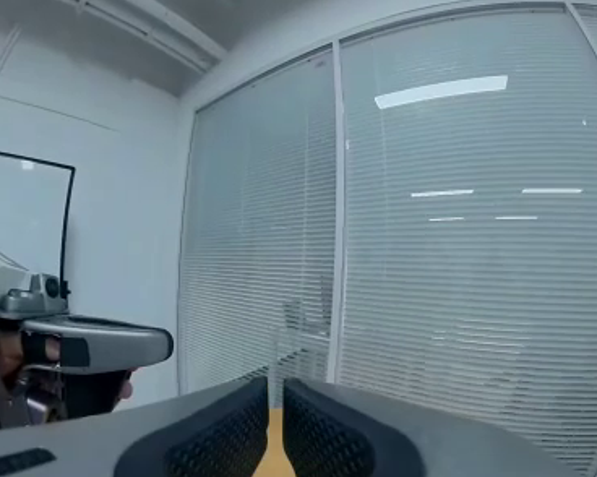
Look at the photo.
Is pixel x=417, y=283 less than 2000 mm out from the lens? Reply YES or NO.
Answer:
YES
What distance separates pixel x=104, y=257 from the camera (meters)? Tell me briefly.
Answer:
From the viewpoint of this photo, pixel x=104, y=257 is 1.339 m away.
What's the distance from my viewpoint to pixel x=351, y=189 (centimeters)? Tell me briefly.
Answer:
From where the picture was taken, pixel x=351, y=189 is about 105.6 cm away.
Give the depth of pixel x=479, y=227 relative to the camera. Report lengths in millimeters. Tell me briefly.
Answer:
From the lens, pixel x=479, y=227 is about 782 mm away.
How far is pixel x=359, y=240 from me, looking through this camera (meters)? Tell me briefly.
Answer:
In camera coordinates, pixel x=359, y=240 has a depth of 1.001 m.
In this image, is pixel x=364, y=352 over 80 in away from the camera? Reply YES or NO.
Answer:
NO
